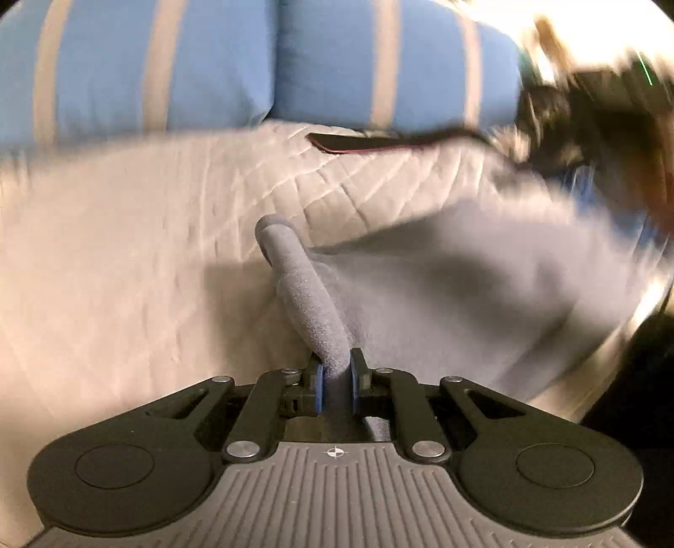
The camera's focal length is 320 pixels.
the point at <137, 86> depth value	13.0 inches
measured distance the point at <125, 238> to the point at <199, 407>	10.7 inches
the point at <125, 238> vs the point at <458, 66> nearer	the point at <125, 238>
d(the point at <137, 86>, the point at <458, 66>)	23.5 inches
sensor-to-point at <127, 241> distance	10.3 inches
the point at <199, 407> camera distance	2.9 inches
